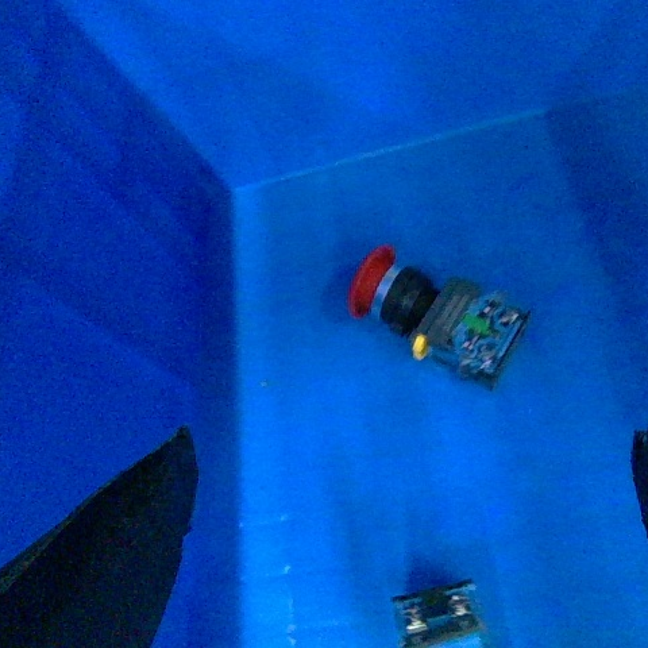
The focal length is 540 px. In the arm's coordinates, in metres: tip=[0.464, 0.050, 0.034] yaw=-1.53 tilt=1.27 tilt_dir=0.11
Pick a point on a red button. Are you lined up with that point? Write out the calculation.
Red button: pixel (434, 315)
Spot straight below the gripper: (460, 627)
Error right in the image ≈ 0.003 m
Error up in the image ≈ 0.127 m
Image right, in the arm's axes = (cos(yaw), sin(yaw)) = (cos(-1.53), sin(-1.53)) = (0.041, -0.999)
Image up, in the arm's axes = (-sin(yaw), cos(yaw)) = (0.999, 0.041)
Move = error right × image right + error up × image up = 0.003 × (0.041, -0.999) + 0.127 × (0.999, 0.041) = (0.127, 0.002) m
Goal = tip + move = (0.464, 0.050) + (0.127, 0.002) = (0.591, 0.052) m
Distance to move = √(0.127² + 0.002²) = 0.127 m
Lined up (within 0.02 m)? 0.127 ≥ 0.02, so no
